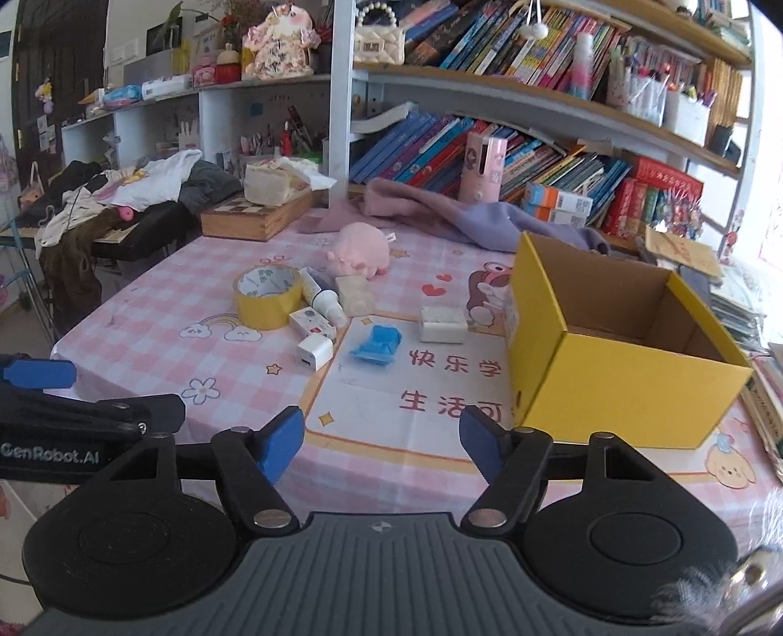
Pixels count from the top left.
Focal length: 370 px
To get the larger white adapter at (x=442, y=326) sliding toward the yellow tape roll at (x=267, y=304), which side of it do I hit, left or right, camera view?
Options: left | right
-> right
If this photo were mirrored left-to-right, would the larger white adapter at (x=442, y=326) appear on the left or right of the yellow tape roll at (x=267, y=304)?
Options: right | left
-> left
